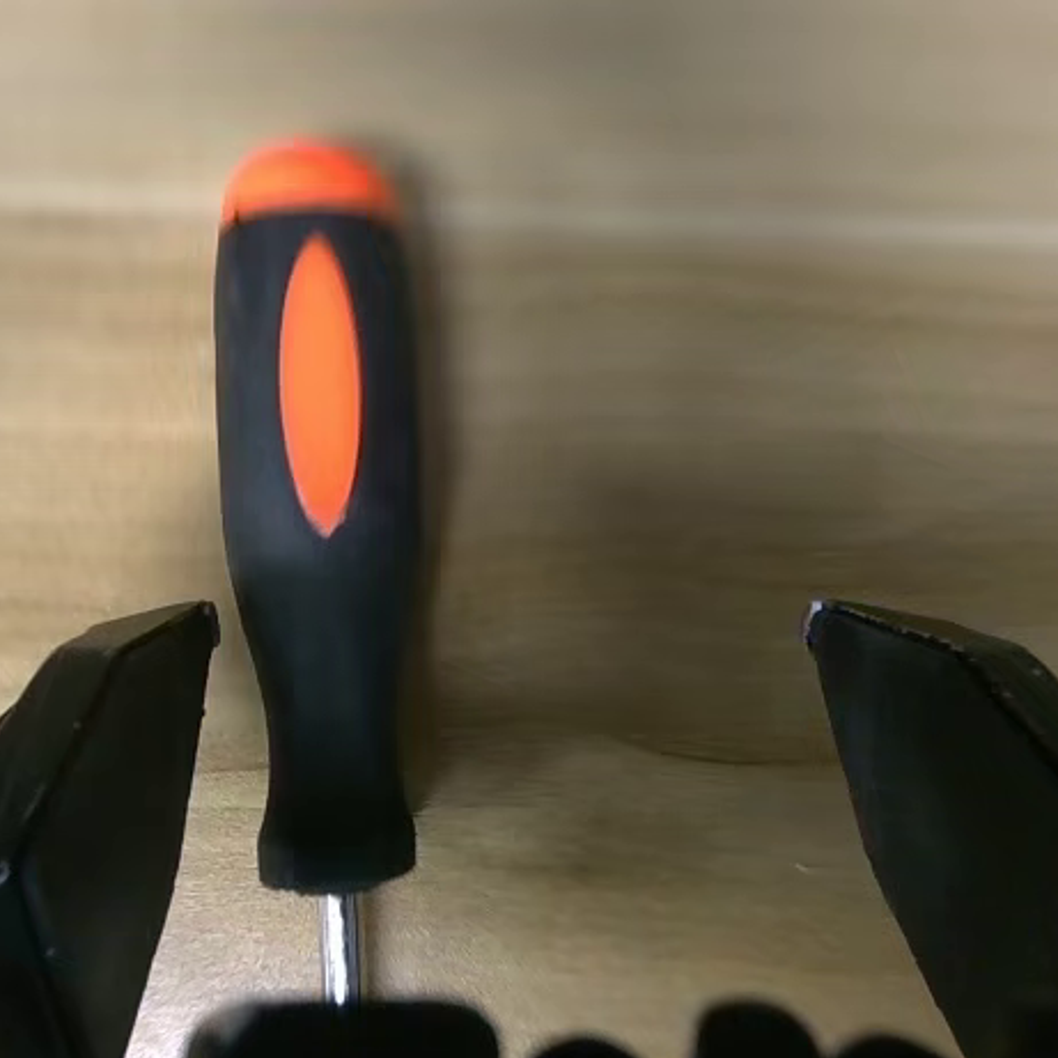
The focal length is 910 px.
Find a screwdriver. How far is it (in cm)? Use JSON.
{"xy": [315, 327], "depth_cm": 10.5}
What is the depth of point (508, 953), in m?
0.115
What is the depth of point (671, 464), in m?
0.124
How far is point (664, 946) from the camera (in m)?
0.115
